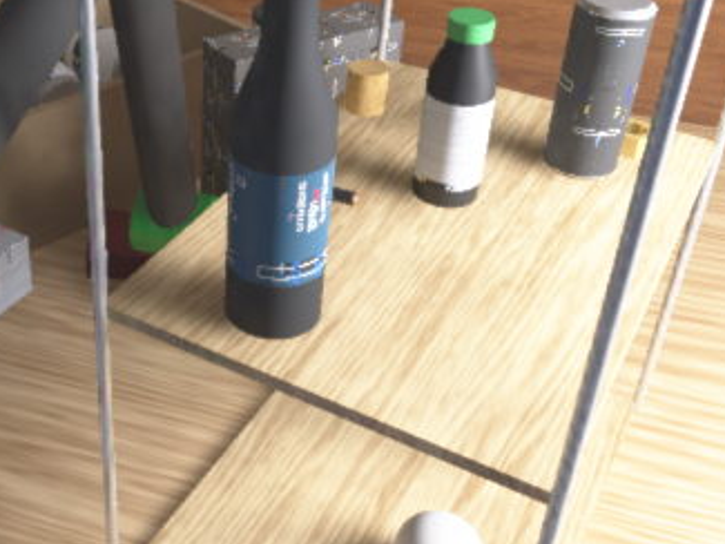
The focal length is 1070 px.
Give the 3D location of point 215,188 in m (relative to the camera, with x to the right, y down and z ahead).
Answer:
(-0.148, -0.084, 1.062)

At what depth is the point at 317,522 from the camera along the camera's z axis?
89.2 cm

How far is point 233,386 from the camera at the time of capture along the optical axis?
3.356ft

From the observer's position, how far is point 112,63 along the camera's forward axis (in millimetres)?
1254

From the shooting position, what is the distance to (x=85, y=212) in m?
1.197

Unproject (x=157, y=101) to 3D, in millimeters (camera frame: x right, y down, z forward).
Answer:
(-171, -142, 872)

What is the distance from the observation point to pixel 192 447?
0.954 m

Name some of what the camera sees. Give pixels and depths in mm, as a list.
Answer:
- bottle (456, 112): 737 mm
- cylinder (366, 88): 869 mm

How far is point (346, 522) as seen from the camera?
2.939 feet

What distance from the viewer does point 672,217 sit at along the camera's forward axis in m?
0.800

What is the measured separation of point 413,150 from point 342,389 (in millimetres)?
284

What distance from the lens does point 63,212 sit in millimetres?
1170
